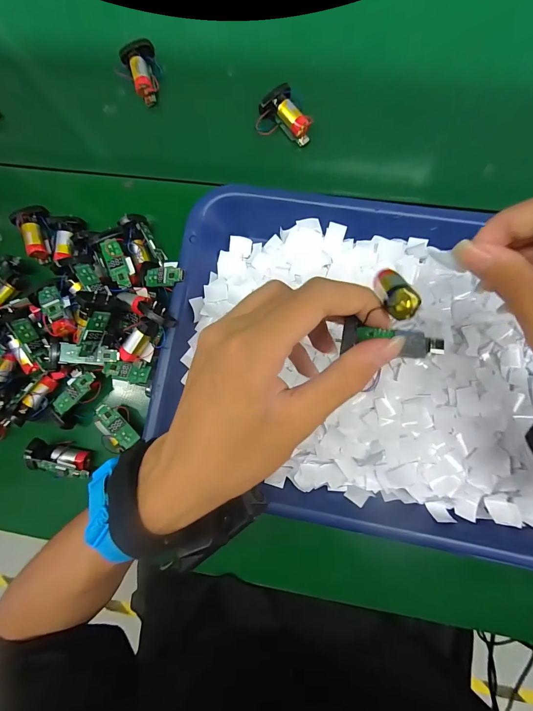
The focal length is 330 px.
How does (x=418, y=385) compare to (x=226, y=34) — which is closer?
(x=418, y=385)

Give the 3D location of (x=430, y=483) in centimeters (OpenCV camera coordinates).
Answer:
(12.2, 9.5, 24.5)

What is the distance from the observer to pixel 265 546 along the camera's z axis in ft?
0.941

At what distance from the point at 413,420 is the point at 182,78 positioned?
0.741 m

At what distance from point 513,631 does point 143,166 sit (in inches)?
31.83

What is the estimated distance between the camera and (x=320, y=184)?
32.47 inches

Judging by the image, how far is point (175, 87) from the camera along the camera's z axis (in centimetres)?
62.6

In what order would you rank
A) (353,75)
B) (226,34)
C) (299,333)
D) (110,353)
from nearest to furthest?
(299,333) < (110,353) < (226,34) < (353,75)

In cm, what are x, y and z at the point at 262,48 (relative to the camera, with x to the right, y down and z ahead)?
(-0.8, -60.9, 65.4)

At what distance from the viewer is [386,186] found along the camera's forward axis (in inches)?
31.54

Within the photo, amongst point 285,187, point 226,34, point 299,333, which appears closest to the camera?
point 299,333

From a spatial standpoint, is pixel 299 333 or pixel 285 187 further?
pixel 285 187

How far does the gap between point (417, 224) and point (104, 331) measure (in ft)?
0.867

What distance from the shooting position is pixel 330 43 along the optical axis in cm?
65.8

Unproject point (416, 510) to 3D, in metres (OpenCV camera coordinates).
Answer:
(0.114, 0.118, 0.251)

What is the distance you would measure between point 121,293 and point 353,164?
0.735 metres

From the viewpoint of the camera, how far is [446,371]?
0.251 metres

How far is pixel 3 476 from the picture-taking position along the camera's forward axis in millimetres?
379

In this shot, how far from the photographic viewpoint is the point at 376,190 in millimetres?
810

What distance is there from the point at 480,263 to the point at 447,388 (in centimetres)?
11.3

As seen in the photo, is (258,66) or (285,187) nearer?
(258,66)

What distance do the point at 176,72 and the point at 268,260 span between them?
580mm

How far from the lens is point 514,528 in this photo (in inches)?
9.58
